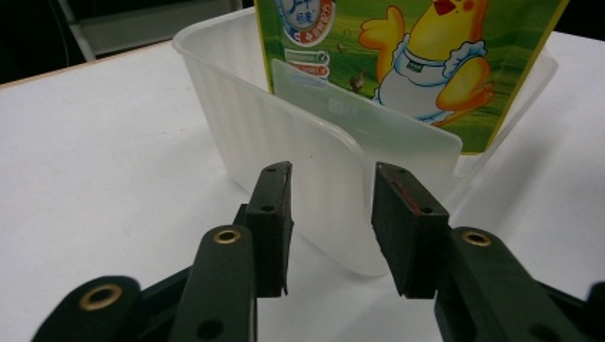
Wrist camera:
[INFO] the tub wall at (336,164) depth estimate: 10.9 cm.
[INFO] the spot at (29,201) camera depth: 19.6 cm.
[INFO] distance from camera to the spot at (283,151): 14.1 cm.
